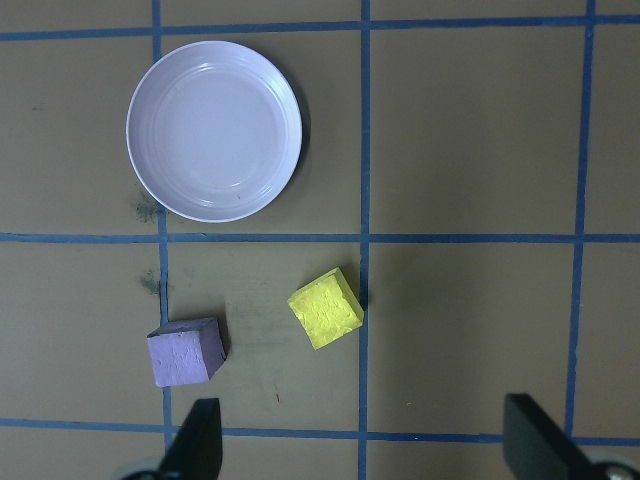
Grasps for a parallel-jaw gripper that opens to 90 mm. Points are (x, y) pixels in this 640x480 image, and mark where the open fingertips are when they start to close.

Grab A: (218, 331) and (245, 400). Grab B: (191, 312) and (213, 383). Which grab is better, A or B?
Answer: B

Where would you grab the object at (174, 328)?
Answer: [[195, 311], [198, 386]]

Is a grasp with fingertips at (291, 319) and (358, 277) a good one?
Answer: Yes

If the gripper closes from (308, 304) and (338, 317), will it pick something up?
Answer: No

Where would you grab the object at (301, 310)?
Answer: [[297, 322], [360, 286]]

